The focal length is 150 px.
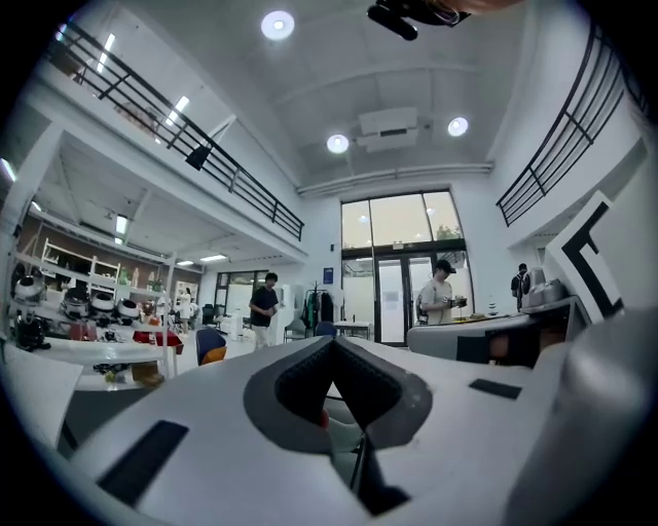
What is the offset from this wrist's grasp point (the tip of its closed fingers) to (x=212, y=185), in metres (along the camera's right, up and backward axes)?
(-1.759, 1.159, -1.712)

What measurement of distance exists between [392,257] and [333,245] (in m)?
1.698

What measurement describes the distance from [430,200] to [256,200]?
15.772 ft

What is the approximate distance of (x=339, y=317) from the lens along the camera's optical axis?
3860mm

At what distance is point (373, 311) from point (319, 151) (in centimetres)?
505.6

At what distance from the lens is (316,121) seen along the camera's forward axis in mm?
3361

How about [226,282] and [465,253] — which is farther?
[226,282]

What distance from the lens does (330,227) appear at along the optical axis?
4.681 metres

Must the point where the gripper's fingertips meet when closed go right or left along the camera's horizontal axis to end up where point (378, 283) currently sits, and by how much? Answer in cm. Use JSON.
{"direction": "right", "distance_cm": 128.0}

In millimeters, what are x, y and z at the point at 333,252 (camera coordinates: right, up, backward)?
(70, 232, -4435)

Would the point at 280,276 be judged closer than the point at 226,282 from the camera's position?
Yes

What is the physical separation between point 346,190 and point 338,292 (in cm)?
318.6

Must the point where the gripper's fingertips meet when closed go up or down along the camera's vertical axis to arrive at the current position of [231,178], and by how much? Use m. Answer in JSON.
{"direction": "up", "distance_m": 1.619}

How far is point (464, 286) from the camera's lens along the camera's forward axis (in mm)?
3301

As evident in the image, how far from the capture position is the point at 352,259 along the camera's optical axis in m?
4.441

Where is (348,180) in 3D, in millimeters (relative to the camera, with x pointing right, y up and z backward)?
(506, 2416, -4351)

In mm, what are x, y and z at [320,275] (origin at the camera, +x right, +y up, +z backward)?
(-308, -442, -4332)

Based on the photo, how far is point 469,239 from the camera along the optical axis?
3.325 meters

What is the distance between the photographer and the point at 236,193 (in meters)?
2.576

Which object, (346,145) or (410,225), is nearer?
(346,145)

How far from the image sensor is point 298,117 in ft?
10.631

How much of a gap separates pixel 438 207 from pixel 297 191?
4485 mm

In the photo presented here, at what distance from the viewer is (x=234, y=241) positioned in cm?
316.8

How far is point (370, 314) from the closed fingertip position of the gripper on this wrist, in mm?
4155

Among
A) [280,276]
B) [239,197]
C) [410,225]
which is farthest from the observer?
[280,276]

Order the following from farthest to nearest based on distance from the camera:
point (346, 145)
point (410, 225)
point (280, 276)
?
point (280, 276), point (410, 225), point (346, 145)

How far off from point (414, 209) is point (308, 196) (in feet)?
11.624
